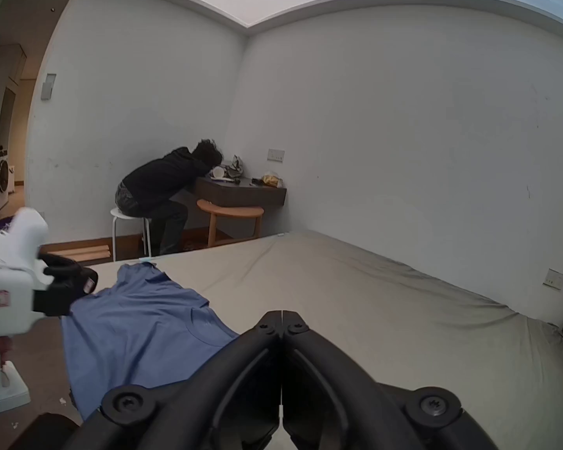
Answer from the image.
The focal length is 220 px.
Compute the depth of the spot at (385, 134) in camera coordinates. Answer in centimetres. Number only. 120.6
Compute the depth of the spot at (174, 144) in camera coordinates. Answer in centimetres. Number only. 183.0
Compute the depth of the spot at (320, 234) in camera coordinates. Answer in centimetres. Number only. 154.5
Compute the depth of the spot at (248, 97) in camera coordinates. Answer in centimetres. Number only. 193.4
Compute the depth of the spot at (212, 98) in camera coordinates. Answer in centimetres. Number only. 192.0
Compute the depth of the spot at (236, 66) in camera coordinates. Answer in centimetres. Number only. 194.6
